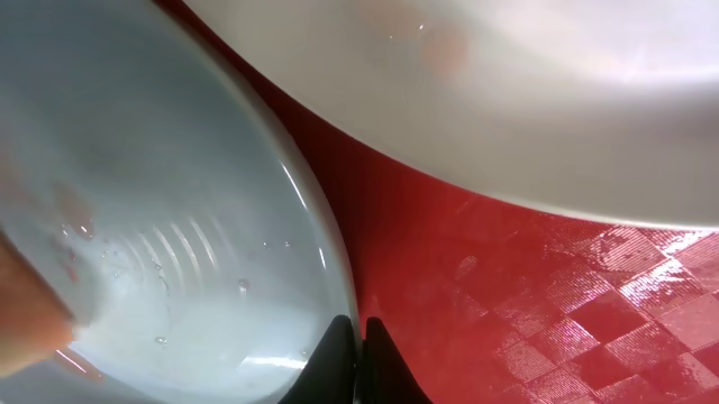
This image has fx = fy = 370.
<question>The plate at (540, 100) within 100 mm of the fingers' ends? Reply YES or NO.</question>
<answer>YES.</answer>
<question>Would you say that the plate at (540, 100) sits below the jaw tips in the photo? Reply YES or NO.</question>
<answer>NO.</answer>
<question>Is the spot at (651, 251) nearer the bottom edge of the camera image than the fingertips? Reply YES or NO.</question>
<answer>NO.</answer>
